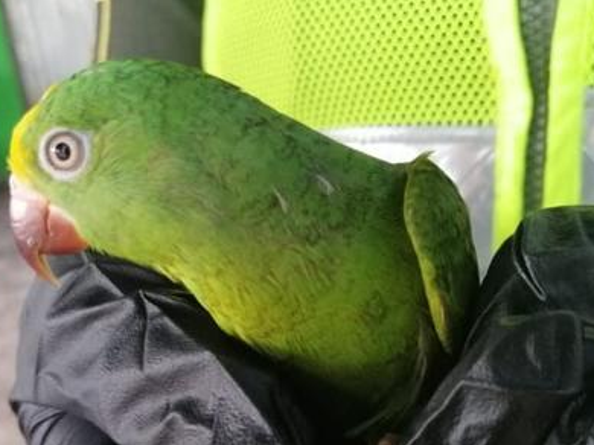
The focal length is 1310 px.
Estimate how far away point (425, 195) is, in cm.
27.8
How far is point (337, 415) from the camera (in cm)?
30.7
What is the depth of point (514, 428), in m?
0.249
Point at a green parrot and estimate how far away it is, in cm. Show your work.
Pixel: (256, 235)
Opposite edges: (32, 107), (457, 349)
Size in pixels = √((457 - 32)² + (349 - 107)²) = 489 px
True size ≈ 10.5 cm
Distance = focal length · true size / size in pixels = 1310 · 10.5 / 489 = 28.1 cm
